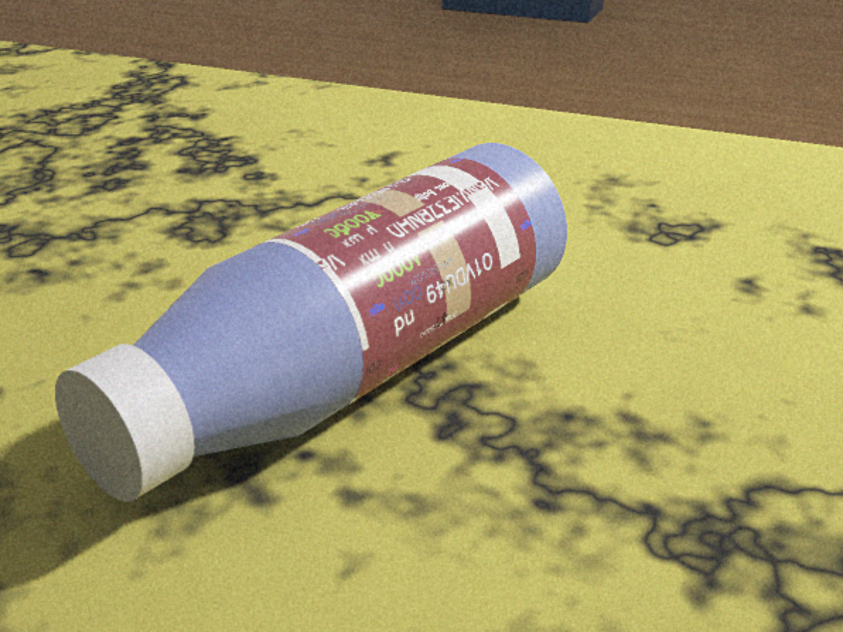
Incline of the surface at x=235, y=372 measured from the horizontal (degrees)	60 degrees
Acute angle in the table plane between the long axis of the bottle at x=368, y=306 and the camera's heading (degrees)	40 degrees
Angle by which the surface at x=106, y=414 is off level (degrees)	90 degrees
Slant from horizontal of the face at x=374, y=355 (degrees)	89 degrees
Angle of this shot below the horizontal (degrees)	31 degrees
